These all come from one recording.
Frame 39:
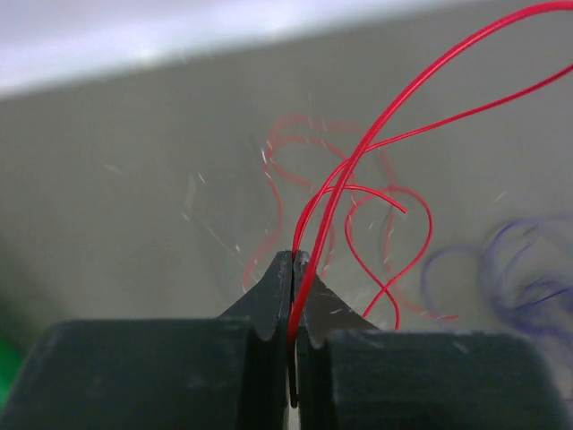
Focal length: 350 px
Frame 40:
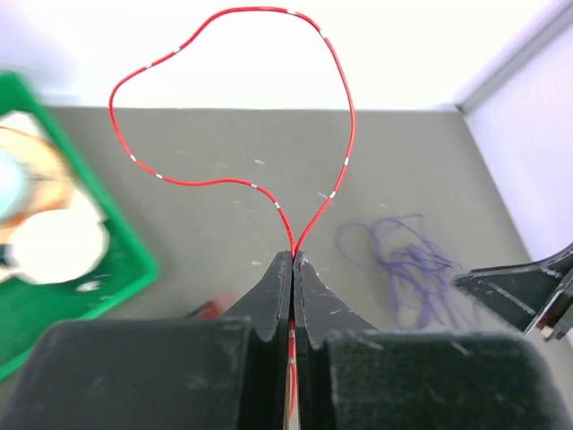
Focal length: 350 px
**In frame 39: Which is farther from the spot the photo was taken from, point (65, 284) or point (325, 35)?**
point (325, 35)

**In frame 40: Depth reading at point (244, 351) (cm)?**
3.8

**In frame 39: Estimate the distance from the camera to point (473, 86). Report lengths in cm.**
35.3

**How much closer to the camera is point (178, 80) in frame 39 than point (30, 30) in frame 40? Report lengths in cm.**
16.8

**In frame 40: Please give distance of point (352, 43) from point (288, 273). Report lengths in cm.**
62.5

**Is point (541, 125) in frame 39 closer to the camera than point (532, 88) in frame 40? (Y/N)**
Y.

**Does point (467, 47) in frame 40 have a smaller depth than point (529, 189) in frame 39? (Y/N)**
N.

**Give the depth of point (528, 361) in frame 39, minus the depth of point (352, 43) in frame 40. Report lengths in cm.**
-60.1

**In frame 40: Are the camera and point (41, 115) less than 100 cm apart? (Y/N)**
Y.

